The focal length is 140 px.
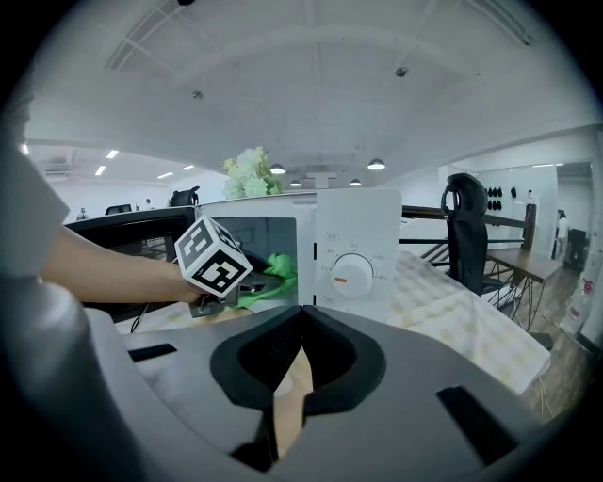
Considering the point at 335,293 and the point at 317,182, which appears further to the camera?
the point at 317,182

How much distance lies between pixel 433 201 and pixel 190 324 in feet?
16.902

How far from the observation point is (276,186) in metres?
0.362

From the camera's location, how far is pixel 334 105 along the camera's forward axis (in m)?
2.716

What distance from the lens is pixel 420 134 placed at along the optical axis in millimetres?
2645

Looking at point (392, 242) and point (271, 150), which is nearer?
point (392, 242)

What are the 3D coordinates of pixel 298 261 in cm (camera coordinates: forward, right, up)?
(21.2, -0.7, -3.7)

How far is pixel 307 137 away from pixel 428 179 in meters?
3.968

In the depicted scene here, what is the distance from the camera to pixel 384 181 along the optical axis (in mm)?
5751

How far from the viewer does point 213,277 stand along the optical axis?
16.1 centimetres

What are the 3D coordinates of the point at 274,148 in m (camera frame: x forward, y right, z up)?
(4.649, -1.017, 3.206)

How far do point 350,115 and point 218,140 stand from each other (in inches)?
153.67

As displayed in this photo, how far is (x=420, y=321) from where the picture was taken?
0.253 metres

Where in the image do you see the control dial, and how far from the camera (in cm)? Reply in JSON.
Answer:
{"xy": [350, 276], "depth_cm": 12.6}

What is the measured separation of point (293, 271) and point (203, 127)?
4.682m

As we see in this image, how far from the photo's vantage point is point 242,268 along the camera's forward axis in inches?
7.23

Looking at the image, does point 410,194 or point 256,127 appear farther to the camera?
point 410,194

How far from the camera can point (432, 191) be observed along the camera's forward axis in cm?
316.6
